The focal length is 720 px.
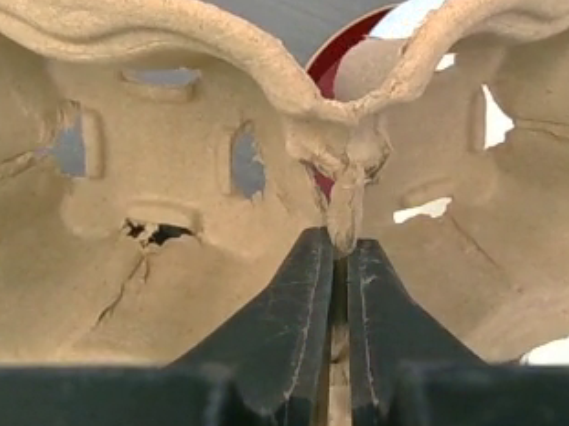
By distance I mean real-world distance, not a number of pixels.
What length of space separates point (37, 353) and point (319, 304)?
0.350 ft

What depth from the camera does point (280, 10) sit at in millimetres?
670

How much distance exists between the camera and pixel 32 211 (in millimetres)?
192

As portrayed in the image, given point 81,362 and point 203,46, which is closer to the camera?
point 203,46

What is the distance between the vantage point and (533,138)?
0.18 metres

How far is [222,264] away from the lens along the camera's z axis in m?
0.20

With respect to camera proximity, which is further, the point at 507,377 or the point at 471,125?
the point at 471,125

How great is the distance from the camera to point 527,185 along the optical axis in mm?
184

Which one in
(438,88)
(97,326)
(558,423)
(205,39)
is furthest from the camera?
(97,326)

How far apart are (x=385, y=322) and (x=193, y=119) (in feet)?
0.34

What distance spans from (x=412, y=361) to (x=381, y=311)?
1.8cm

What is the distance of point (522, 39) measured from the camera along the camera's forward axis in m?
0.14

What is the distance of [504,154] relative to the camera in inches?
7.29

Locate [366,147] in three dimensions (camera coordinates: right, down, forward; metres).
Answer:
(0.016, -0.013, 0.135)

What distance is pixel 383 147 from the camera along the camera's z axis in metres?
0.14

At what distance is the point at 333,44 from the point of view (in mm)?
626

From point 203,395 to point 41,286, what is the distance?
0.16 meters

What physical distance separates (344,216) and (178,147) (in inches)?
2.68

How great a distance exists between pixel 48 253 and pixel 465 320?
110 millimetres

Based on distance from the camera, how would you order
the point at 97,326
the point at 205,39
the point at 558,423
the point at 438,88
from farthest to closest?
the point at 97,326
the point at 438,88
the point at 205,39
the point at 558,423

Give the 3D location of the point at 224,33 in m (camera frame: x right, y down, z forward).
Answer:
(-0.011, -0.033, 0.131)

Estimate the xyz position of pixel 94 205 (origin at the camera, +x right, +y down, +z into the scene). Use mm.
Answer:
(-52, -2, 202)

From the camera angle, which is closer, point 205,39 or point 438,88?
point 205,39
